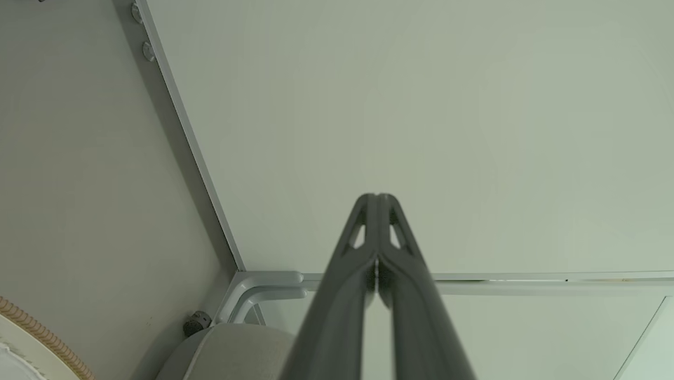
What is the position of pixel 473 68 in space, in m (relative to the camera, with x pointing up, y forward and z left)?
(0.222, 0.610, -0.248)

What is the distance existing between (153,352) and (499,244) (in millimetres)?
797

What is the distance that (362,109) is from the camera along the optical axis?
0.688 m

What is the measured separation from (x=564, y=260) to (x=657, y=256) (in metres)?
0.215

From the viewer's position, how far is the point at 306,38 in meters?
0.646

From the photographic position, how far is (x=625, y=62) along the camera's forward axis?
547 millimetres

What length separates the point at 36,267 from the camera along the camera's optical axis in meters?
0.508

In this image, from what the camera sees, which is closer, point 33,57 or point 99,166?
point 33,57

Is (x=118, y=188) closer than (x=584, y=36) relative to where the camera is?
No

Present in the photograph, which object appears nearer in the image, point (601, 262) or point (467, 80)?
point (467, 80)

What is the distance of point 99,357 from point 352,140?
607mm

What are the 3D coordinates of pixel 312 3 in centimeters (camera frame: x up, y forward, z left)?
(32.7, 61.8, 4.1)

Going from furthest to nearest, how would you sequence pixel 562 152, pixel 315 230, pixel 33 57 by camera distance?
pixel 315 230
pixel 562 152
pixel 33 57

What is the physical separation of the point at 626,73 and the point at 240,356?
878 millimetres

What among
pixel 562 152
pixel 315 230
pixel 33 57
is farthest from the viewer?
pixel 315 230

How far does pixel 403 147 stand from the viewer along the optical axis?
709 millimetres

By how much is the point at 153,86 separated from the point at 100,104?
167 mm

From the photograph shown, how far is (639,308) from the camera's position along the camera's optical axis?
2.538 feet

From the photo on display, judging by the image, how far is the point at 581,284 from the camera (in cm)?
77.7

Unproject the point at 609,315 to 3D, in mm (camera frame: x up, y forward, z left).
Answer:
(-327, 798, -717)

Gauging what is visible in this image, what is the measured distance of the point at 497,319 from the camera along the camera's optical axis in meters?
0.853

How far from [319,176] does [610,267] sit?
0.731m

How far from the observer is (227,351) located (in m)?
0.663
